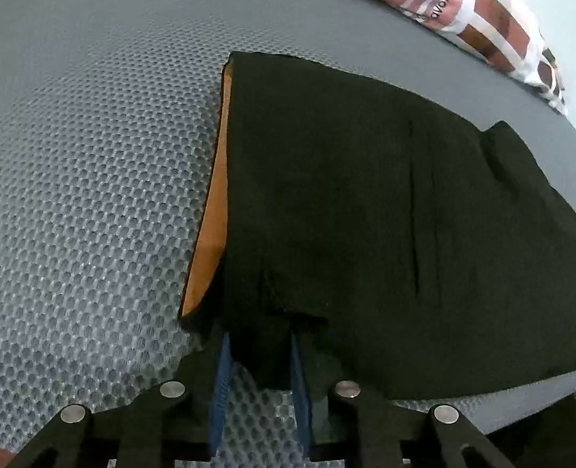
**Question:** Which sits closer to the camera, pixel [255, 238] or pixel [492, 316], in this frame?
**Answer:** pixel [255, 238]

**Question:** Is pixel [44, 389] nearer the camera than the black pants at [387, 212], or is it the reverse?
**Answer:** pixel [44, 389]

**Question:** What's the distance from my viewpoint to the grey mat at [42, 200]? Measure in centimetres.
**Answer:** 12.7

**Question:** please estimate depth for pixel [294, 435]
Measure in centimetres.
**Answer:** 12.4

